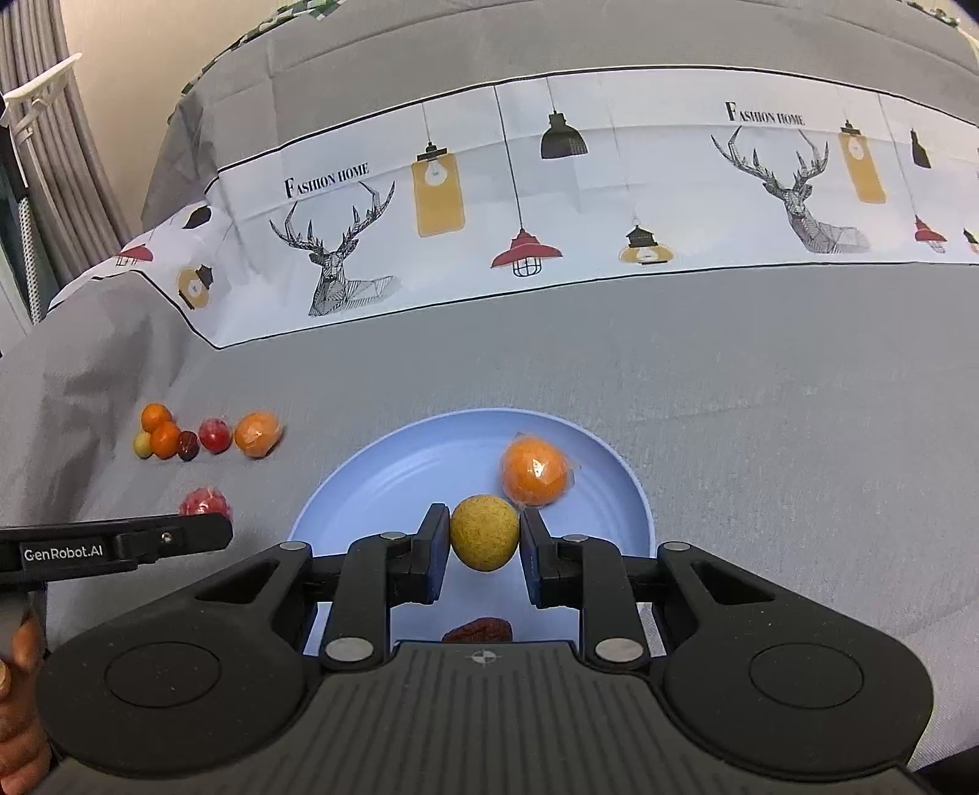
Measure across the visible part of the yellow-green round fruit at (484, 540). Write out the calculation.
Actual span ≈ 2.3 cm
Opposite edges: (484, 495), (484, 571)
Span in pixels = 571 - 495 = 76 px
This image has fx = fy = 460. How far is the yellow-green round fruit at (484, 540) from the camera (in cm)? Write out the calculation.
Distance from the camera = focal length · actual span / span in pixels = 460 · 2.3 / 76 = 13.9 cm
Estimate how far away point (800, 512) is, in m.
0.212
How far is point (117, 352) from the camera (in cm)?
39.2
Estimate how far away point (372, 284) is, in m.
0.547
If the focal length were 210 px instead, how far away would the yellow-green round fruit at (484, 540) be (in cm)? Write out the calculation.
Distance from the camera = focal length · actual span / span in pixels = 210 · 2.3 / 76 = 6.4 cm
